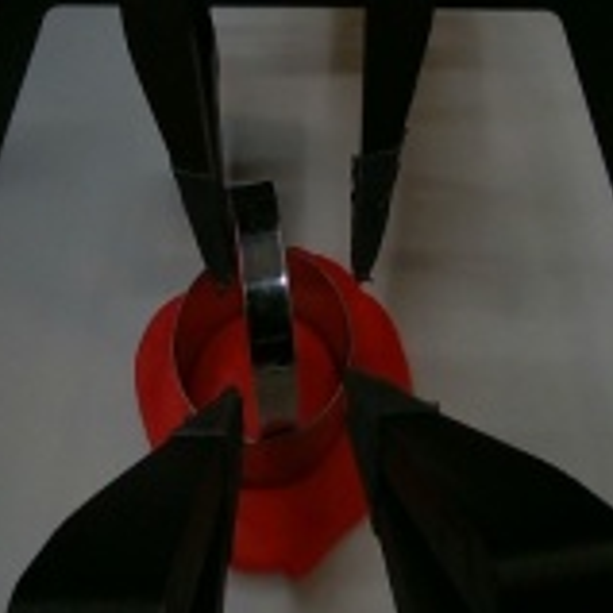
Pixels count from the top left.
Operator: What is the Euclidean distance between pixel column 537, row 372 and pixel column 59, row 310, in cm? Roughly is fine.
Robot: 17 cm
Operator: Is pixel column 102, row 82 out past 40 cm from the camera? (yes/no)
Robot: No
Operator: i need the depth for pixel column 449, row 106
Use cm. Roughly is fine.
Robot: 27 cm
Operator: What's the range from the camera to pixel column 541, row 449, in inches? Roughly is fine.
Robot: 8 in
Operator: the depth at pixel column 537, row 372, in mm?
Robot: 211 mm
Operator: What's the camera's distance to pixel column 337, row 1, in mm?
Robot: 306 mm
